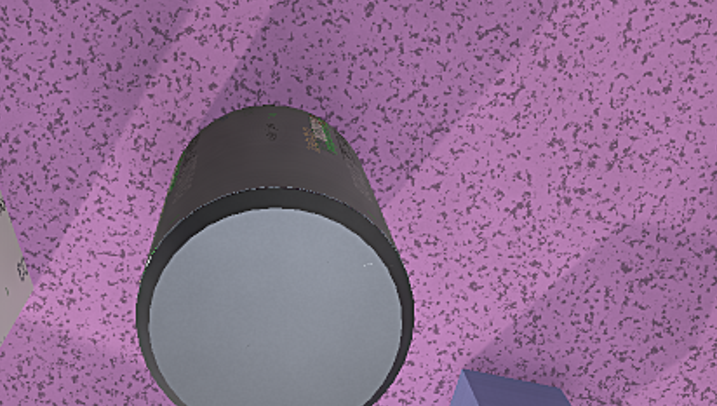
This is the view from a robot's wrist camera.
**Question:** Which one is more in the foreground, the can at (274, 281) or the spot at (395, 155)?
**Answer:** the can at (274, 281)

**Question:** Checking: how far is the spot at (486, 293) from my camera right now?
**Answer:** 14.1 inches

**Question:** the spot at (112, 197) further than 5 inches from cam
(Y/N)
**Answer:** Y

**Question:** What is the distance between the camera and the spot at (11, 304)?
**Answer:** 12.2 inches

